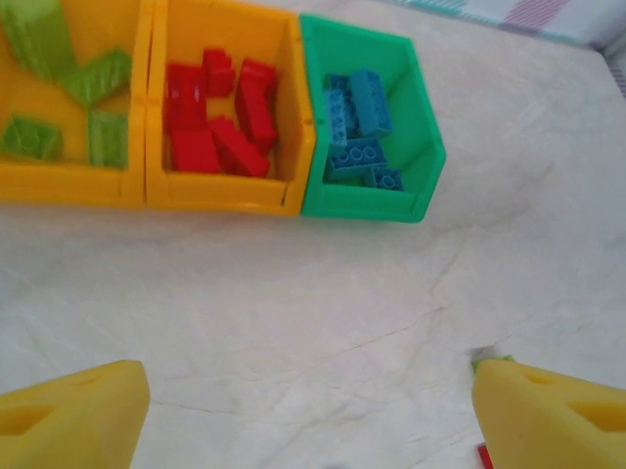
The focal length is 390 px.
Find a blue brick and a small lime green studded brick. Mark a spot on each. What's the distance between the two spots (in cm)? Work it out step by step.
Blue brick: pixel (368, 97), depth ≈ 36.8 cm
Small lime green studded brick: pixel (35, 23), depth ≈ 27.6 cm
Difference in the image plane ≈ 25.7 cm
Depth difference = 36.8 − 27.6 = 9.2 cm
Straight-line distance = √(difference in the image plane² + depth difference²) = √(25.7² + 9.2²) = 27.3 cm
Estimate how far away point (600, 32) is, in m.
0.690
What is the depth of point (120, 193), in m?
0.273
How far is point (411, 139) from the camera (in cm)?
36.7
